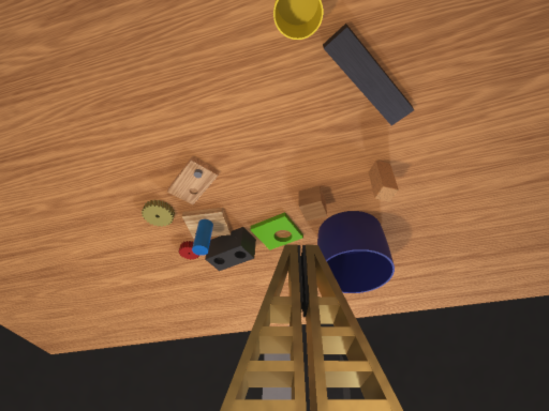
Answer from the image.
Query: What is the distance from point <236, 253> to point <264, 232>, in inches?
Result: 2.4
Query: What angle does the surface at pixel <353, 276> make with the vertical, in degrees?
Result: 2
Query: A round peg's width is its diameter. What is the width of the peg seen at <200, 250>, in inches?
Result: 1.0
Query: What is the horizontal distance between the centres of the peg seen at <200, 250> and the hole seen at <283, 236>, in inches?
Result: 5.4
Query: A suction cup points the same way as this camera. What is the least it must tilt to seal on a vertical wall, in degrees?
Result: 45
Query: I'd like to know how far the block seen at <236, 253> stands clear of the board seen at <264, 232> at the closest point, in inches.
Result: 0.5
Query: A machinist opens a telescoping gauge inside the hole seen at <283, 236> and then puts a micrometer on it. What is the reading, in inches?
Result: 1.3
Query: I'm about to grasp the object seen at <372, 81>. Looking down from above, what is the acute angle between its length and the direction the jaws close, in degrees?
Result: 45
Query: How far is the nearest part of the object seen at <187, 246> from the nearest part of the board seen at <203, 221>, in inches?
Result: 0.8
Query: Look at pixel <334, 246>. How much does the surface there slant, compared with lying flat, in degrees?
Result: 89
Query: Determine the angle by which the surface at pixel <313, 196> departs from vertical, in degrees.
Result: 1
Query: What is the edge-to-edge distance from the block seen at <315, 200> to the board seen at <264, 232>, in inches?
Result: 1.5
